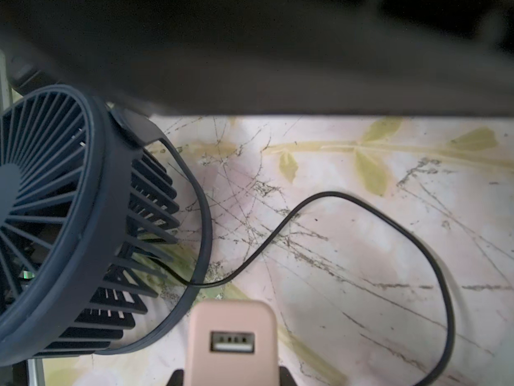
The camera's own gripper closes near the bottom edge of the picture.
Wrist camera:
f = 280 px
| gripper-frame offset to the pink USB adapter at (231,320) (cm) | 0.1 right, 2.8 up and 0.3 back |
